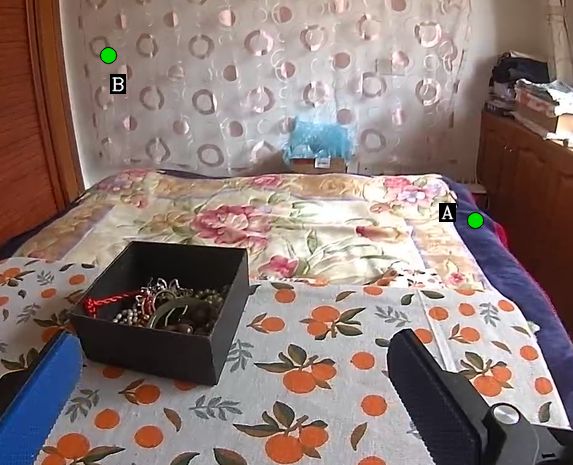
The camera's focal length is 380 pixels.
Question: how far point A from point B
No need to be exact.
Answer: 2.1 m.

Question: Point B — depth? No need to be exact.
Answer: 1.9 m.

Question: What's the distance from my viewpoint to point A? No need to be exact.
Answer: 1.2 m.

